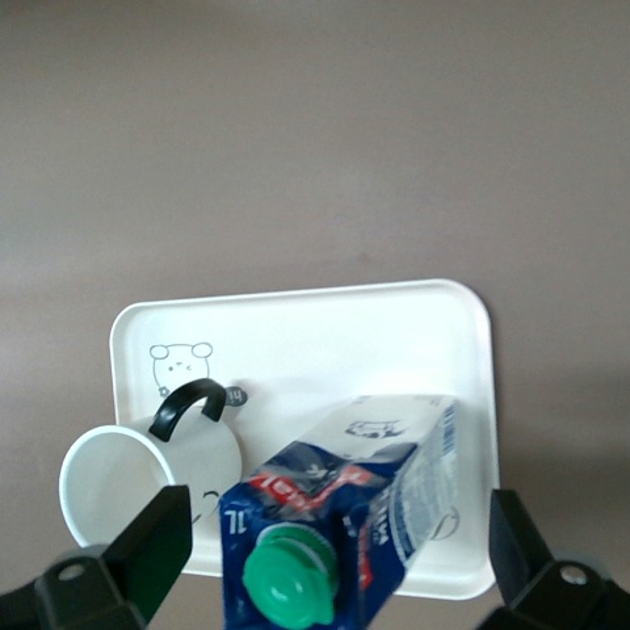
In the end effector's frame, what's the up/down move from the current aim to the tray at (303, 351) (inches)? 0.4 inches up
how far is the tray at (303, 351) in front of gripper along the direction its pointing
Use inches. ~8.5 inches
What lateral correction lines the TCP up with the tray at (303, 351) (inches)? 1.7 inches to the left
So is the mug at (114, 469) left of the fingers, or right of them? left
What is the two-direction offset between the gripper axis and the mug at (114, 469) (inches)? 7.1 inches to the left, 3.0 inches down
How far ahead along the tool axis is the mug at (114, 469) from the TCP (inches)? ~7.9 inches
